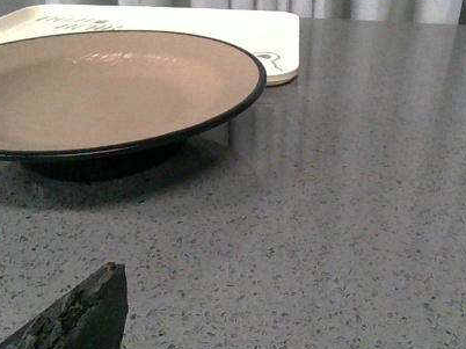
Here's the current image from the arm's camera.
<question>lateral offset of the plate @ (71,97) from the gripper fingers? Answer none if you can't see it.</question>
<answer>5.8 in to the left.</answer>
